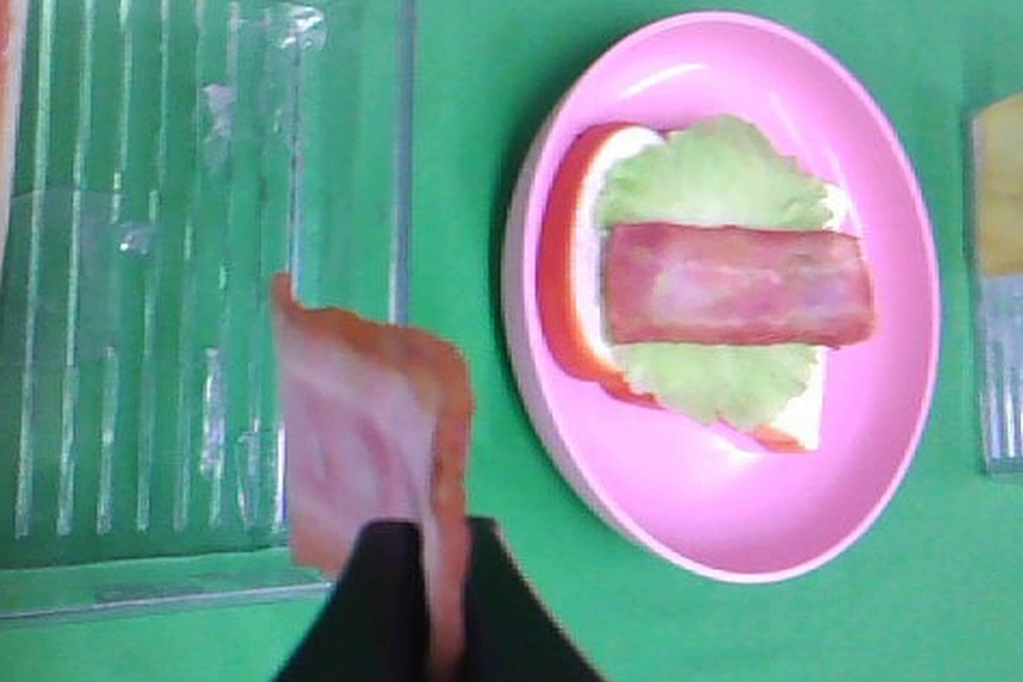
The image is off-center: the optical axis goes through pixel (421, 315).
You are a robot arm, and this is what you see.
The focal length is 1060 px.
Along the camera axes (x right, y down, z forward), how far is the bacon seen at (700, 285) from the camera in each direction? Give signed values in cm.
(10.0, -1.0, 38.1)

